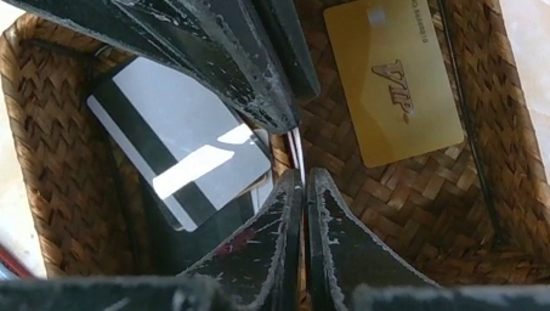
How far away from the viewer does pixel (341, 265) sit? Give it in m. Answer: 0.084 meters
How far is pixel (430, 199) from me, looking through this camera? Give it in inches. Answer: 10.7 inches
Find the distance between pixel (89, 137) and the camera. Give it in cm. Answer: 26.6 centimeters
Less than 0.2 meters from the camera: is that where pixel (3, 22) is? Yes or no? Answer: No
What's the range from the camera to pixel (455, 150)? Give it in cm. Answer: 26.8 centimeters
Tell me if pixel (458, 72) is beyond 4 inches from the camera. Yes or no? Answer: Yes
